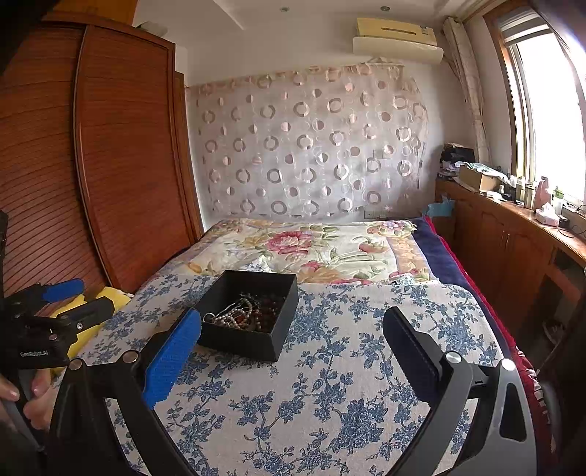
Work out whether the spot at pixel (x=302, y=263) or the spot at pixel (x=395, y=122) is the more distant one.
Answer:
The spot at pixel (x=395, y=122)
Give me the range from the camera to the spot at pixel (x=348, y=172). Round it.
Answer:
About 2.0 m
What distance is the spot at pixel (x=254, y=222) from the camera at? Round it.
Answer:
About 1.6 m
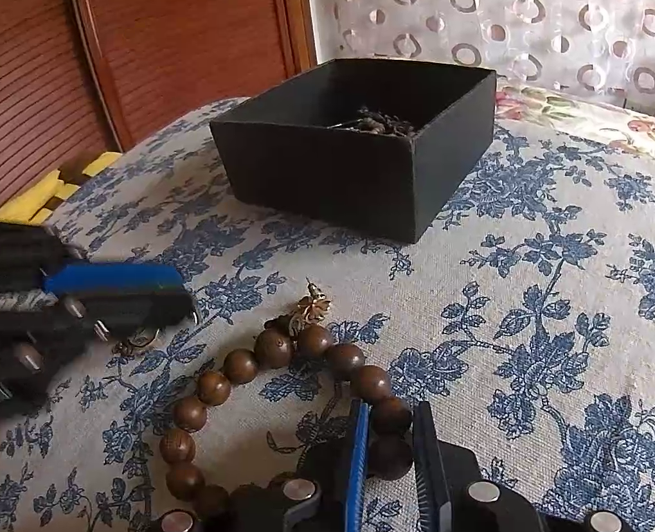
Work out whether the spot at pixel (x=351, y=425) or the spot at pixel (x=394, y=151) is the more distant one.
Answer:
The spot at pixel (x=394, y=151)
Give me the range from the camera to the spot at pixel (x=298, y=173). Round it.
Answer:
About 0.2 m
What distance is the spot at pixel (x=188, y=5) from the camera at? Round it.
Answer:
About 0.9 m
